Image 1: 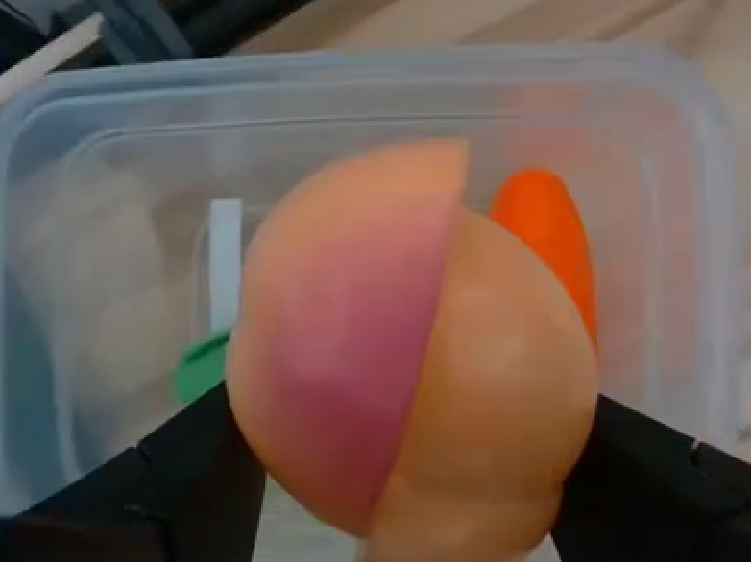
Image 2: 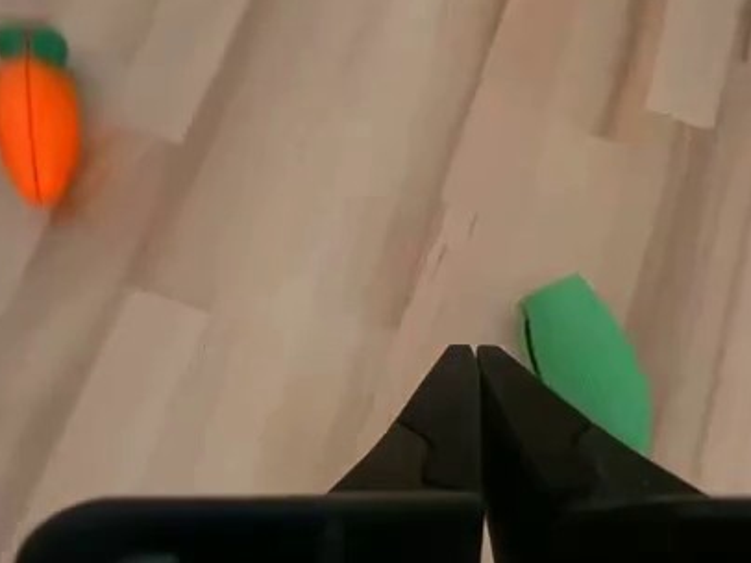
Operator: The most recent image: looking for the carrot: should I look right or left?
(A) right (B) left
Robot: (B)
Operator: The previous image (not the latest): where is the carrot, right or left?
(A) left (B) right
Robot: (B)
